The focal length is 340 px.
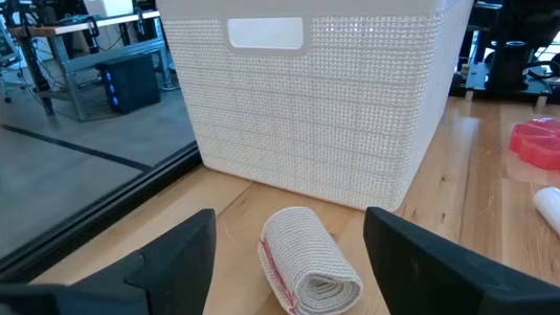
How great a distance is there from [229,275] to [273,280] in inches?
2.45

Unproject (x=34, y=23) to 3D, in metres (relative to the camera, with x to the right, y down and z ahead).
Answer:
(-2.273, -1.239, 3.003)

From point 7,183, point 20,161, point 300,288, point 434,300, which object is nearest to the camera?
point 434,300

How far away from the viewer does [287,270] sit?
23.8cm

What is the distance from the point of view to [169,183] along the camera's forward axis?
425mm

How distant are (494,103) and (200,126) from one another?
1.706 feet

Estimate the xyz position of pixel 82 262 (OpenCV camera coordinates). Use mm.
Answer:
(-188, 99, 308)

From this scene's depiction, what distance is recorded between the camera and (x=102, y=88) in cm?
396.5

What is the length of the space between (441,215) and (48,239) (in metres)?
0.389

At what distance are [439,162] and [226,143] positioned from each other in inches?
10.72

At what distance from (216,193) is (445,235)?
24.8 cm

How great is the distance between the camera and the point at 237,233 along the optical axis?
33.8 cm

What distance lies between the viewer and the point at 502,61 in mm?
616

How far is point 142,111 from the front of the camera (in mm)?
3362

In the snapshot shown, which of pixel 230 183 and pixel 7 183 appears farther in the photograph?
pixel 7 183

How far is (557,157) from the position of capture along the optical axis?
0.412 meters

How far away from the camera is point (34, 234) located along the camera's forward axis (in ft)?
5.522

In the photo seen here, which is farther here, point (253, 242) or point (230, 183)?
point (230, 183)

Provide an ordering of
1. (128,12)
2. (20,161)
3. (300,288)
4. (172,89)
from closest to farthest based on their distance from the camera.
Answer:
1. (300,288)
2. (20,161)
3. (128,12)
4. (172,89)

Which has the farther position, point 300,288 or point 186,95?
point 186,95

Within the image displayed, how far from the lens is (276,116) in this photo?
35.1 cm

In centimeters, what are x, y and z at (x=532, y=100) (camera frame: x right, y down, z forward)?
(43.8, -9.8, 61.0)

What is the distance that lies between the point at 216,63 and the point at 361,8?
15.9cm
